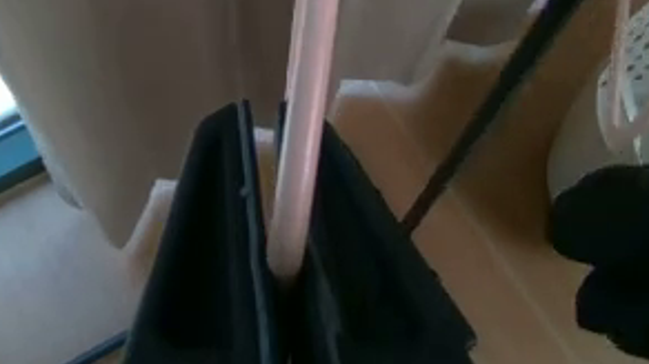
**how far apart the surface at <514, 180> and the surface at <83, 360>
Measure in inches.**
29.9

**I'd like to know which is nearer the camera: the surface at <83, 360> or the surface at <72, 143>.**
surface at <72, 143>

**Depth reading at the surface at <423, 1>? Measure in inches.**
40.6

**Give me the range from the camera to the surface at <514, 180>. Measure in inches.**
49.5

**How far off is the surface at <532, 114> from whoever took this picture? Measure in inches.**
51.6

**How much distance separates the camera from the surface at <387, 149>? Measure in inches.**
48.8

